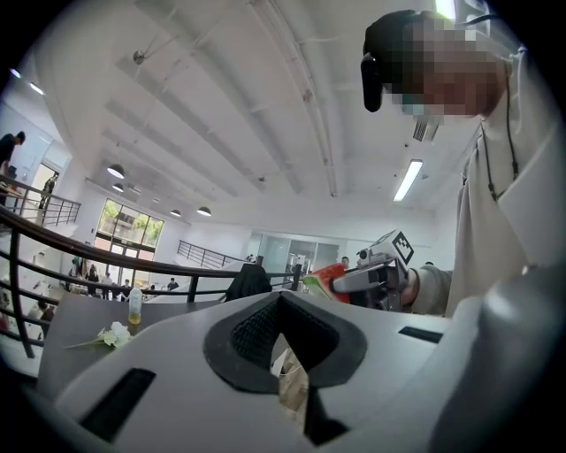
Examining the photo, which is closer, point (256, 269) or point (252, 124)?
point (256, 269)

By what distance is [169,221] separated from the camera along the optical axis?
5.89 meters

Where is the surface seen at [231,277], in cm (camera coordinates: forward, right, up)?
(138.5, -54.1, -57.3)

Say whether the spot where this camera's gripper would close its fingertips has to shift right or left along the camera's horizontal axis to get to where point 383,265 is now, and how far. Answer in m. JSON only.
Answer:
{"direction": "right", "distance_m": 0.172}

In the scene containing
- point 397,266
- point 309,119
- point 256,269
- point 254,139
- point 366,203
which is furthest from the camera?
point 366,203

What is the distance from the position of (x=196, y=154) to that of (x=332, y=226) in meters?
4.57

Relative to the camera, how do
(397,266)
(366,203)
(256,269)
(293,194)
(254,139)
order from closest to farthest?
(397,266) → (256,269) → (254,139) → (366,203) → (293,194)

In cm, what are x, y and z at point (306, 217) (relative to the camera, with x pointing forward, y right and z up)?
(399.1, 80.0, 26.4)

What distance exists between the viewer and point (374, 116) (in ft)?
4.88

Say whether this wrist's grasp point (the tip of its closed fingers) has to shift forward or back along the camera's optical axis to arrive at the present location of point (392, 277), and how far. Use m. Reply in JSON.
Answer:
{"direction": "forward", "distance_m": 0.076}

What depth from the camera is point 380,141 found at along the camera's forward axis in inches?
72.30

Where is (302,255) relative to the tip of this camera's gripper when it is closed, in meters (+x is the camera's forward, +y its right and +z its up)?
(5.113, 0.870, -1.121)

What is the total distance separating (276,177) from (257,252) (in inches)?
122.26

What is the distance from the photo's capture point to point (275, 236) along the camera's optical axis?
5.79 m

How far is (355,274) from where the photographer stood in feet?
0.62

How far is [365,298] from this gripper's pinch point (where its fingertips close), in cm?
20.8

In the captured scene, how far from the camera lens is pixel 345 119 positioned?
67.49 inches

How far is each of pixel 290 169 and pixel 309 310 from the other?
3.79 meters

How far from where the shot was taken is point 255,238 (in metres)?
5.47

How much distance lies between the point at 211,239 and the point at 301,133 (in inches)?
210.90

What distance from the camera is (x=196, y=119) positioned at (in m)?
2.37

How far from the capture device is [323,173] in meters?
3.26

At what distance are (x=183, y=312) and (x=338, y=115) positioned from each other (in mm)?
3006

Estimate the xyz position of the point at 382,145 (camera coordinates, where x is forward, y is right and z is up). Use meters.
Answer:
(1.900, 1.903, 1.496)

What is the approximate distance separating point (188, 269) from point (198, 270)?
0.310ft

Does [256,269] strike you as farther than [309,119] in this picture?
No
